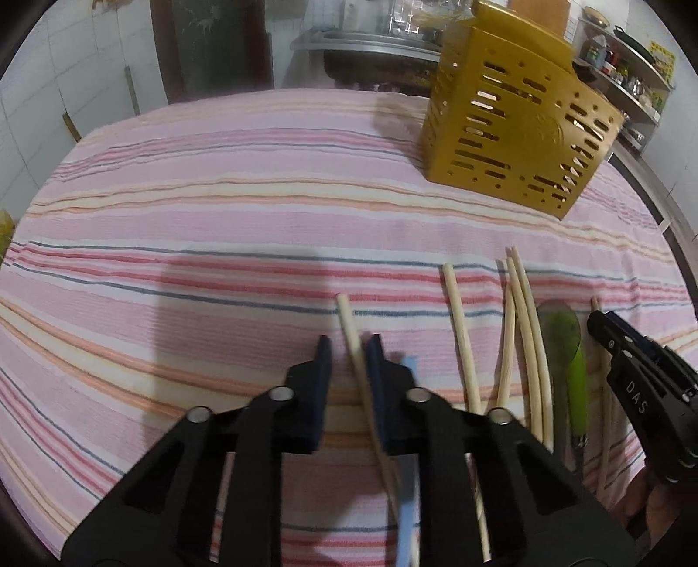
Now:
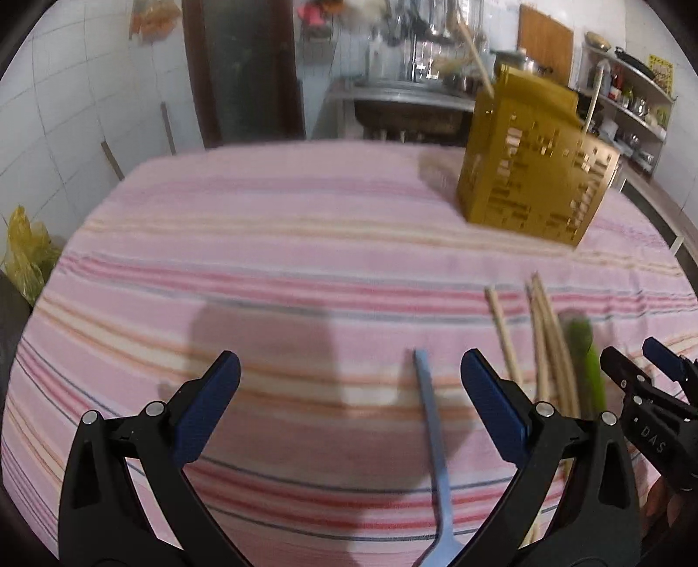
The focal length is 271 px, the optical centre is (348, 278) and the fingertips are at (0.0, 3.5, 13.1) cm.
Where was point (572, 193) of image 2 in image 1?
[562, 152]
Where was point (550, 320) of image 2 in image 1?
[527, 311]
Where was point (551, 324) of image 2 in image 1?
[527, 317]
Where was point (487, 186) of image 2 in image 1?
[453, 135]
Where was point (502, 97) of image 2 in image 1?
[477, 28]
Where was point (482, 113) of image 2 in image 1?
[450, 48]
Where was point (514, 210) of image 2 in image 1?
[487, 167]
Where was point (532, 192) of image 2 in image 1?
[512, 146]
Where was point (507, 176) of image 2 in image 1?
[480, 126]
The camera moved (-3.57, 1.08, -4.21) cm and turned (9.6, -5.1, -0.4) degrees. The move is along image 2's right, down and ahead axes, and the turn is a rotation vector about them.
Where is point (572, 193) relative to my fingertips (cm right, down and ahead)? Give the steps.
Same point in image 1: (562, 152)
Lens distortion: too large to triangulate
Estimated depth ≈ 18.8 cm
Right of the camera ≈ 22.0 cm
Down from the camera ≈ -8.4 cm
From the fingertips = (right, down, depth) − fingertips = (22.0, -8.4, 18.8) − (0.0, 3.5, 13.1) = (22.0, -11.9, 5.7) cm
Would the fingertips close on that exact spot? no
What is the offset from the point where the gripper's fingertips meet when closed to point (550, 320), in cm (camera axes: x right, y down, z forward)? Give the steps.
Same point in image 1: (527, 311)
Lens distortion: too large to triangulate
Estimated depth ≈ 16.0 cm
Right of the camera ≈ 15.2 cm
Down from the camera ≈ 3.2 cm
From the fingertips = (right, down, depth) − fingertips = (15.2, 3.2, 16.0) − (0.0, 3.5, 13.1) = (15.2, -0.3, 2.9) cm
Would the fingertips close on that exact spot? no
